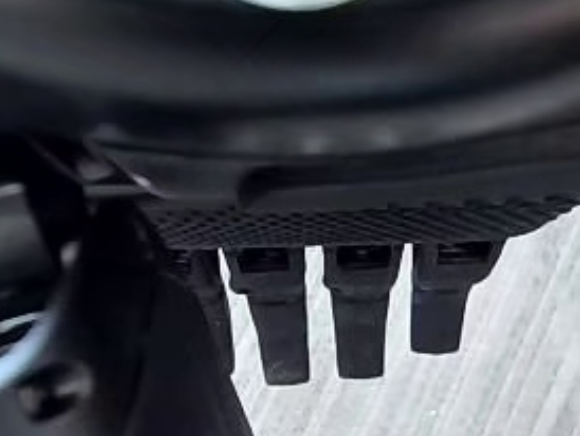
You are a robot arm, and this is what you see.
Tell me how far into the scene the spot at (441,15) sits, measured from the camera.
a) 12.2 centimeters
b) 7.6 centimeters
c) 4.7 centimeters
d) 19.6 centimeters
c
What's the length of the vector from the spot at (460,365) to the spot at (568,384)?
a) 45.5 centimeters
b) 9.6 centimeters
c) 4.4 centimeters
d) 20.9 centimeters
b
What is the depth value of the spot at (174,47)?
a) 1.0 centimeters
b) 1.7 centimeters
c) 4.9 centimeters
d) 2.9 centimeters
c
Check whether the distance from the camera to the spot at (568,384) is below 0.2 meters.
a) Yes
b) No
b
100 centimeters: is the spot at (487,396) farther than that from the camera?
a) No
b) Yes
a
